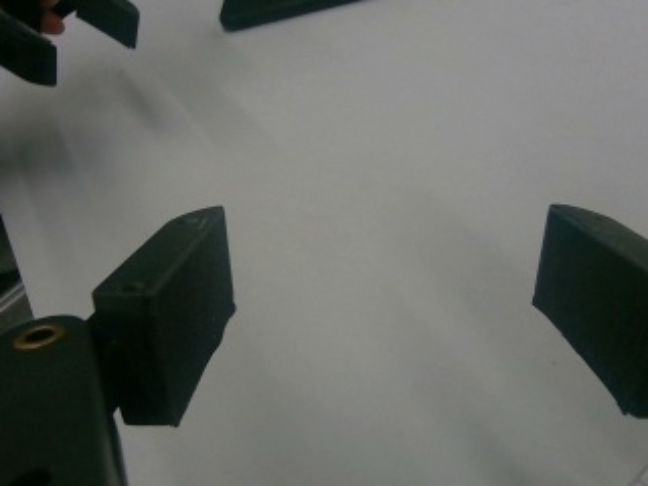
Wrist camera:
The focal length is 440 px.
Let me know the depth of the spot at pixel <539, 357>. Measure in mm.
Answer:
Maybe 167 millimeters.
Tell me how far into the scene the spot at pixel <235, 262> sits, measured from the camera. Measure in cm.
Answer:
It's roughly 24.3 centimeters from the lens.
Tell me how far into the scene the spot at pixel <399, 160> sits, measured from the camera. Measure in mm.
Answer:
237 millimeters or so.
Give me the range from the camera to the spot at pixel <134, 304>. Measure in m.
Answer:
Looks like 0.069 meters.
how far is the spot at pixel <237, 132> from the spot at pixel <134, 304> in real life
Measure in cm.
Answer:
Estimated: 24.0 centimeters.
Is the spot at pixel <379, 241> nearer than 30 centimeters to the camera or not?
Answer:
Yes
